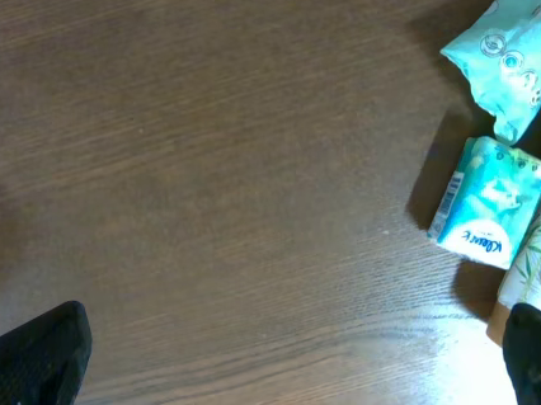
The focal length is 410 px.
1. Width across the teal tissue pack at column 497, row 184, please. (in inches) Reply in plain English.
Roughly 2.1 in.
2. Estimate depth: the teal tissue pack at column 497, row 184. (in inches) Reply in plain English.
10.2 in, roughly.
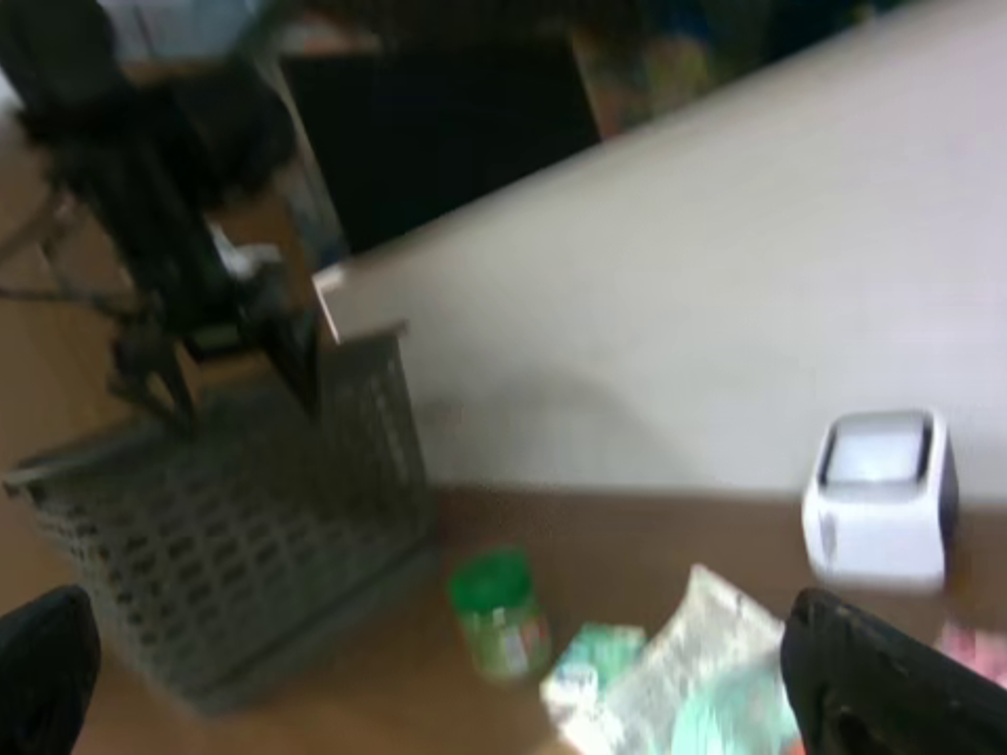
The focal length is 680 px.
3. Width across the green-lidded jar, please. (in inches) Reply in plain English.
Roughly 2.4 in.
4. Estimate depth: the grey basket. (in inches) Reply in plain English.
25.3 in, roughly.
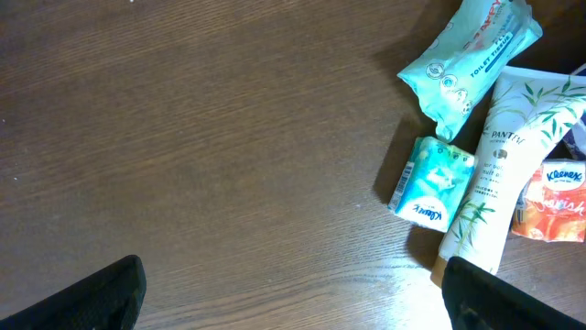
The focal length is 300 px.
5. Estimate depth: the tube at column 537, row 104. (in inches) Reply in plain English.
9.7 in, roughly.
